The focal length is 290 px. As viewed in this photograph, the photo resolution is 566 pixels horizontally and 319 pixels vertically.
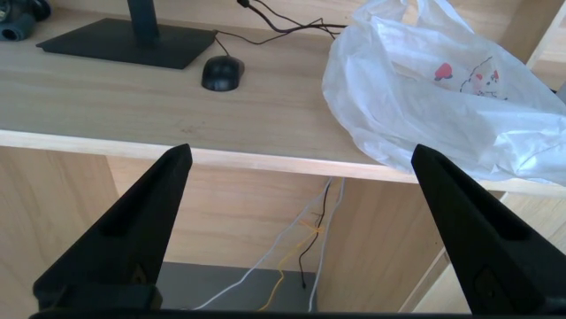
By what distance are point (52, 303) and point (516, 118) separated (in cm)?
25.1

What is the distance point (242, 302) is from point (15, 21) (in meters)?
1.025

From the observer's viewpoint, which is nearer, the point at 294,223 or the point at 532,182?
the point at 532,182

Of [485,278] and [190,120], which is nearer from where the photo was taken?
[485,278]

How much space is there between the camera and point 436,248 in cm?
42.3

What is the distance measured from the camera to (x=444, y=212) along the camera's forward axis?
10.5cm

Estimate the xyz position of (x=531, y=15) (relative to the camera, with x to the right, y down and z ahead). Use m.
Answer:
(0.539, -0.329, 0.615)

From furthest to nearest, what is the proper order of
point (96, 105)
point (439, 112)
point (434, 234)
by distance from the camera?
point (434, 234) > point (96, 105) > point (439, 112)

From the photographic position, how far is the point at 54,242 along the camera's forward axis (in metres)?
0.745

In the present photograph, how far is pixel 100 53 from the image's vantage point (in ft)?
1.489

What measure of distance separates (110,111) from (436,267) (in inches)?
19.00

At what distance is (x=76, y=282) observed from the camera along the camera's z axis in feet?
0.212

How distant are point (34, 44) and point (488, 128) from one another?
24.96 inches

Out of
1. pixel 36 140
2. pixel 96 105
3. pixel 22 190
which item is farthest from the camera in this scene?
pixel 22 190

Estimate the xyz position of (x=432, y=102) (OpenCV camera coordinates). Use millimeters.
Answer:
(126, -54, 237)

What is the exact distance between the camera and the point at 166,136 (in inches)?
11.52

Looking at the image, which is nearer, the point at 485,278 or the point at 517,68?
the point at 485,278

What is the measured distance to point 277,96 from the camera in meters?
0.402

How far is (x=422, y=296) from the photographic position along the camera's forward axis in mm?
456

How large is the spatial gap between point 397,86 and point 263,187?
71.5 centimetres

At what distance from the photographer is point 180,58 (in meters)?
0.466

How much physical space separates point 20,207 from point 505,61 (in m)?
0.930

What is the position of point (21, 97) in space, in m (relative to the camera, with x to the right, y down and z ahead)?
(-0.299, -0.083, 0.333)
